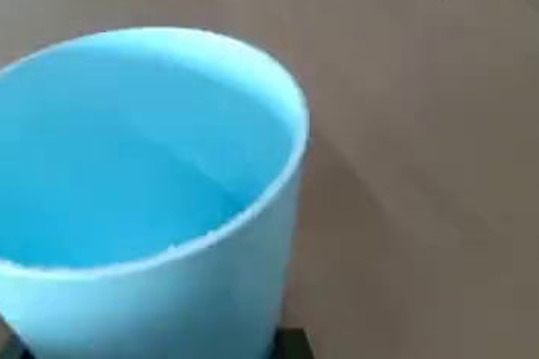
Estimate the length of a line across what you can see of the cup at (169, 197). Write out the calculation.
True span ≈ 7.3 cm
Endpoints: (14, 331), (299, 86)
Span in the image = √((299 - 14)² + (331 - 86)²) = 376 px
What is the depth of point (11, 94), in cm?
13.9
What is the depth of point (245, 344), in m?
0.129
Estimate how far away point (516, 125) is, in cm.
22.8
